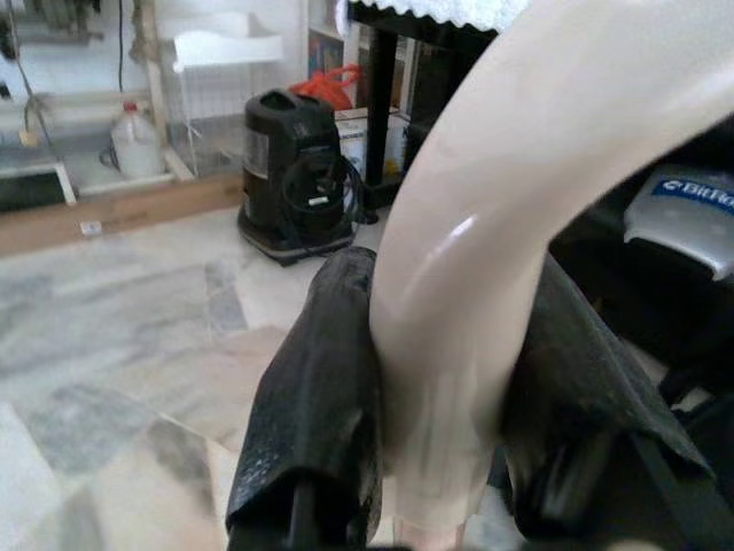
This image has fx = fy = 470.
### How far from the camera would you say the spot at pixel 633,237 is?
About 67.9 cm

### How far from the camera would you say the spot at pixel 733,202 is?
About 68.6 cm

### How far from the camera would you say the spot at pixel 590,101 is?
About 6.4 cm

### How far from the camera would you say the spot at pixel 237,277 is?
About 122.4 cm

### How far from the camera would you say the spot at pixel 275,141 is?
About 113.4 cm

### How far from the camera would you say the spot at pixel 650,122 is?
About 6.2 cm

